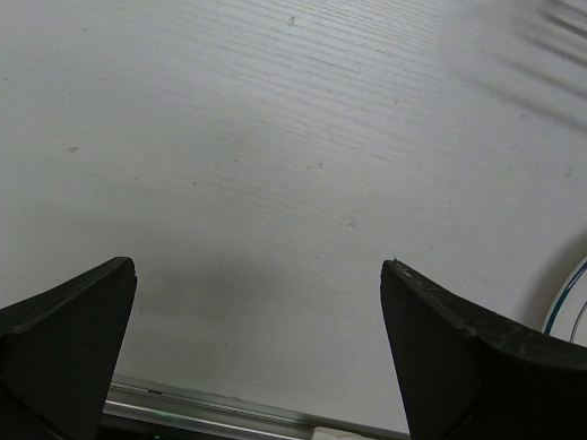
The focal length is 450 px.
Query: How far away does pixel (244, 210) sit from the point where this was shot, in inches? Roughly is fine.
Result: about 11 inches
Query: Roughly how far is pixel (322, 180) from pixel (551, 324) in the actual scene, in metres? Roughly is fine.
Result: about 0.18 metres
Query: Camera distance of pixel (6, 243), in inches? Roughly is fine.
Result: about 10 inches
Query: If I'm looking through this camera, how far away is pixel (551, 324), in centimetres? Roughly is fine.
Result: about 30 centimetres
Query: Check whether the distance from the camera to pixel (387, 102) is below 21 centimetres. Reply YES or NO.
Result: NO
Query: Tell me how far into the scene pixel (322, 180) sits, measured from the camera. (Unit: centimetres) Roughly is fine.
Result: about 27 centimetres
